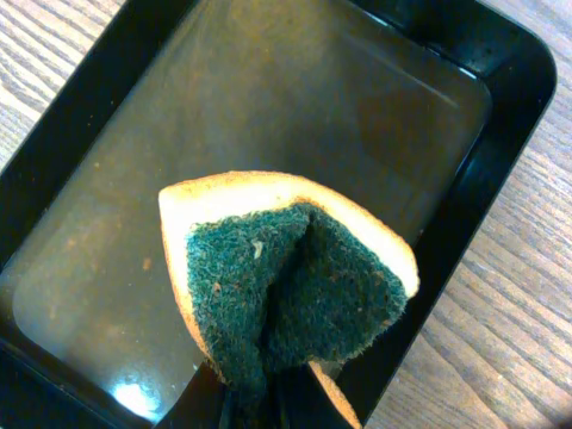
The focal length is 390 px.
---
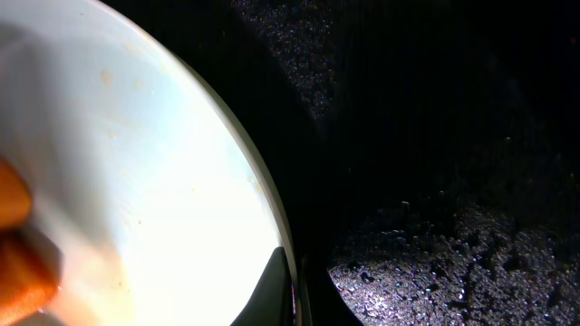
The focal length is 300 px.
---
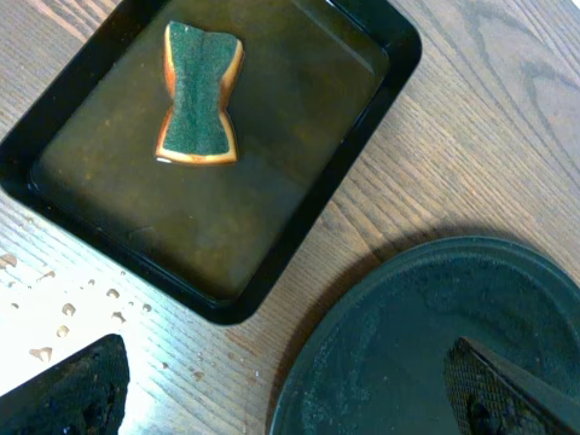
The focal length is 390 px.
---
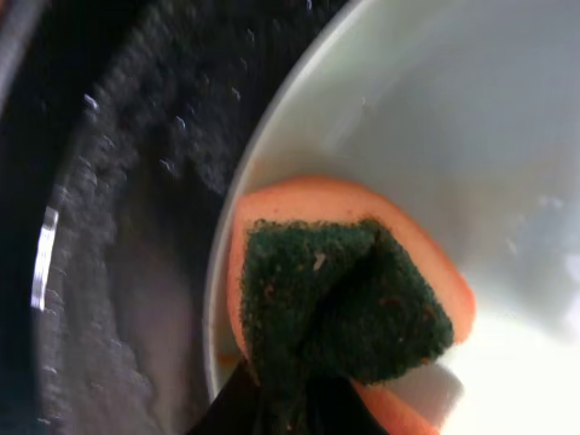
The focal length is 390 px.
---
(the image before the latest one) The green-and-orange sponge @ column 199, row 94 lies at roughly 27 cm from the camera.
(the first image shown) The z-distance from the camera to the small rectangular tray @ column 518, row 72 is 20 cm.
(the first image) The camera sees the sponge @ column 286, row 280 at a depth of 8 cm.
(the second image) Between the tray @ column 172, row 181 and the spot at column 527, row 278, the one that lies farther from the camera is the tray @ column 172, row 181.
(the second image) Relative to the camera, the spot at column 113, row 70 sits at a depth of 10 cm.
